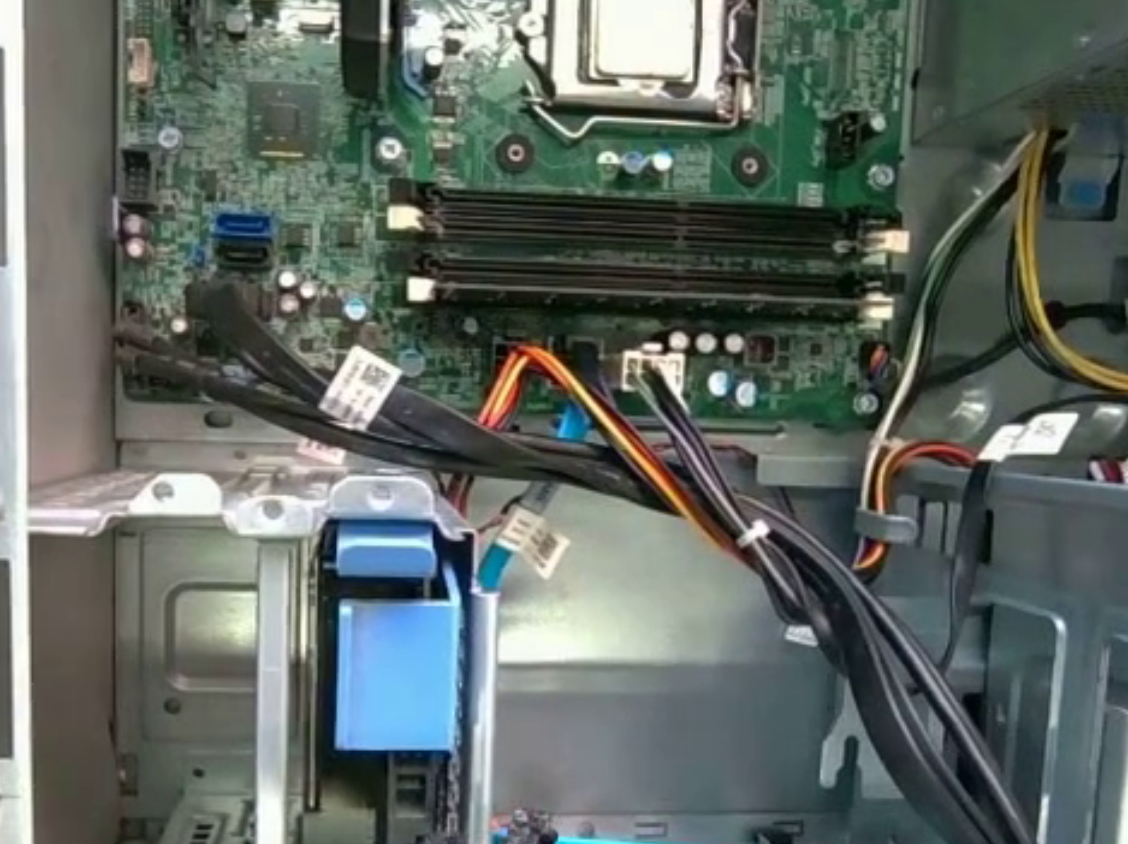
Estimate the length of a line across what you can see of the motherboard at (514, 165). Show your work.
True size ~ 24.2 cm
Edges: (119, 161), (898, 170)
Apparent size = sqrt((898 - 119)**2 + (170 - 161)**2) = 779 px
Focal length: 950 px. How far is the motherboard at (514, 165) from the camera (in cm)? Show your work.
Depth = focal length * true size / apparent size = 950 * 24.2 / 779 = 29.5 cm
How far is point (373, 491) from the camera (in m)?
0.161
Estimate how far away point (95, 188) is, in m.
0.264
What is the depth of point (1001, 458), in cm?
24.7
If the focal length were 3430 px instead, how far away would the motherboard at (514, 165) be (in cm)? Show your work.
Depth = focal length * true size / apparent size = 3430 * 24.2 / 779 = 106.6 cm
